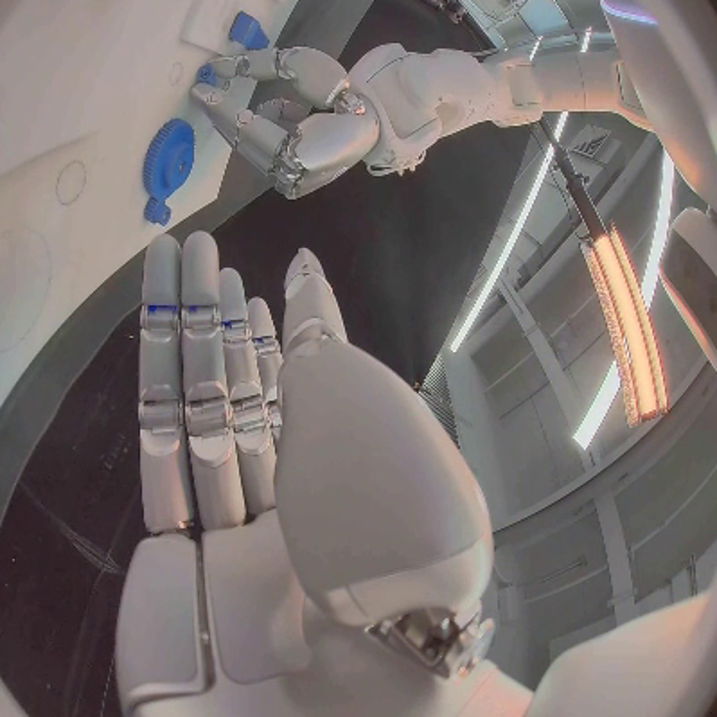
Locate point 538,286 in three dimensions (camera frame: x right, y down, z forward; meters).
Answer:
(2.025, -0.628, 2.289)

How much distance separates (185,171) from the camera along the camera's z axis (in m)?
0.161

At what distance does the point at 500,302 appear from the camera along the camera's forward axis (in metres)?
2.602

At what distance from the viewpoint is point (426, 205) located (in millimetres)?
882

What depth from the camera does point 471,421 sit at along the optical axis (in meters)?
1.912

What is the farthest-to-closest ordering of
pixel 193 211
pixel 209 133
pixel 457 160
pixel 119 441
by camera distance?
pixel 457 160
pixel 119 441
pixel 193 211
pixel 209 133

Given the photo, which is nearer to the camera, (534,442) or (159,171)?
(159,171)

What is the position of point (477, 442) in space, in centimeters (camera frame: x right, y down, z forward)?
(95.5, 53.3, 178.7)

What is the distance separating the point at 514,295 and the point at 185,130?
9.289 ft

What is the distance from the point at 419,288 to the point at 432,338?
0.240 metres

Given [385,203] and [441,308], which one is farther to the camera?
[441,308]

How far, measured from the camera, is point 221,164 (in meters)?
0.262

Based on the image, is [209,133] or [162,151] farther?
[209,133]

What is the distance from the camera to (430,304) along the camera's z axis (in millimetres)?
1097

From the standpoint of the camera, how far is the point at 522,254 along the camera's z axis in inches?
102.66

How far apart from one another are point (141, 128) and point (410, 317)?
107.4 cm

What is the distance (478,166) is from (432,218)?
0.961 feet

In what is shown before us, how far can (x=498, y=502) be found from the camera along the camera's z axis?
1.604 metres

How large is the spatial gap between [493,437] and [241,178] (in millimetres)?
2424

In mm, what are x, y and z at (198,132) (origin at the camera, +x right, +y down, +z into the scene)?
(-158, -190, 172)

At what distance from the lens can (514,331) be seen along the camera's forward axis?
2534 millimetres

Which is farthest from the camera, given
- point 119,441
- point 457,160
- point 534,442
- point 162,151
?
point 534,442

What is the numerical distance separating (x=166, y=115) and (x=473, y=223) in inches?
44.43
